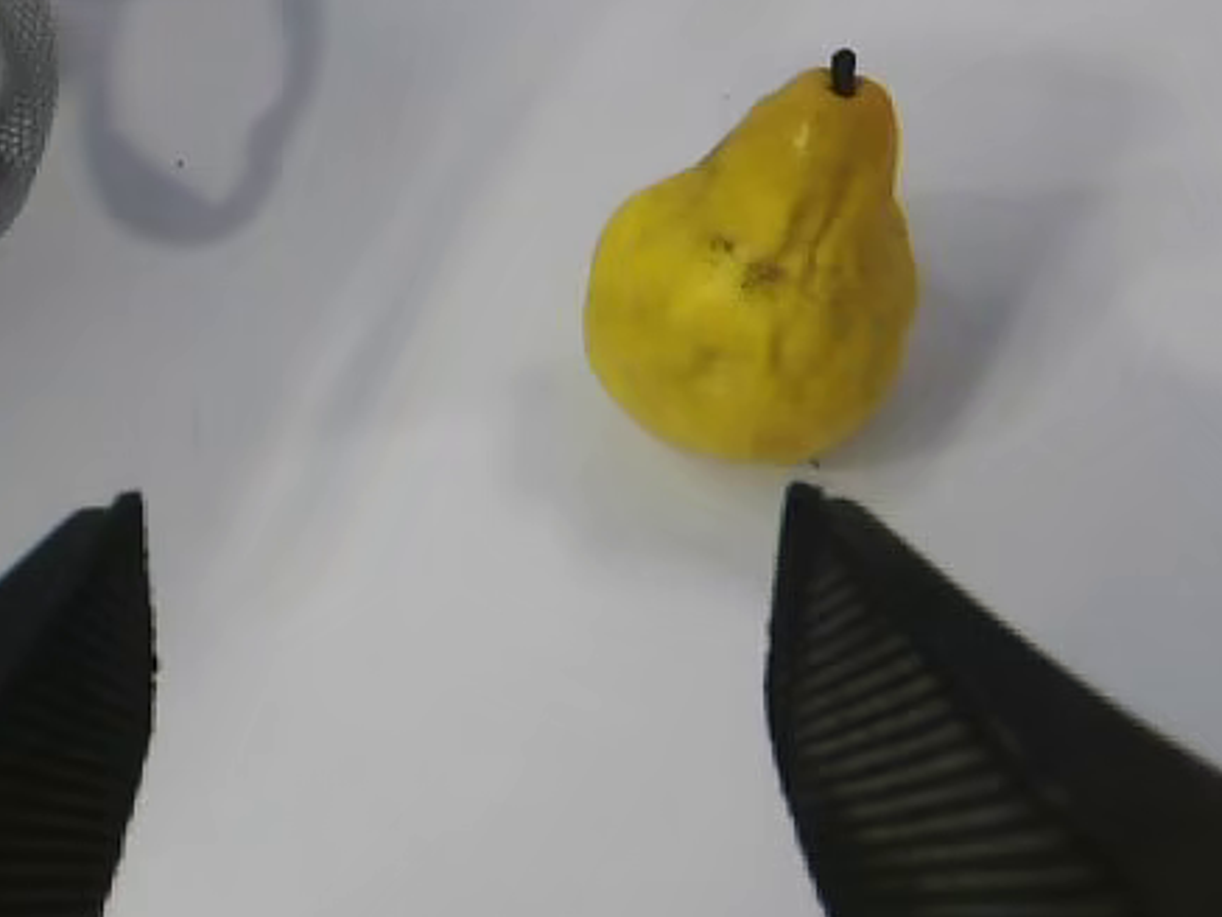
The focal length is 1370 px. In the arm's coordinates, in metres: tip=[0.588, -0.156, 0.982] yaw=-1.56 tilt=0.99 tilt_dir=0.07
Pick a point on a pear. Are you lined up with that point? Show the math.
Pear: at (756, 283)
Spot straight below the gripper: (534, 913)
Error right in the image ~ 0.052 m
Error up in the image ~ 0.103 m
Image right, in the arm's axes = (cos(yaw), sin(yaw)) = (cos(-1.56), sin(-1.56)) = (0.011, -1.000)
Image up, in the arm's axes = (-sin(yaw), cos(yaw)) = (1.000, 0.011)
Move = error right * image right + error up * image up = 0.052 * (0.011, -1.000) + 0.103 * (1.000, 0.011) = (0.104, -0.051) m
Goal = tip + move = (0.588, -0.156) + (0.104, -0.051) = (0.692, -0.207) m
Length of the move = sqrt(0.104**2 + (-0.051)**2) = 0.116 m
Lined up (within 0.02 m)? 0.116 >= 0.02, so no
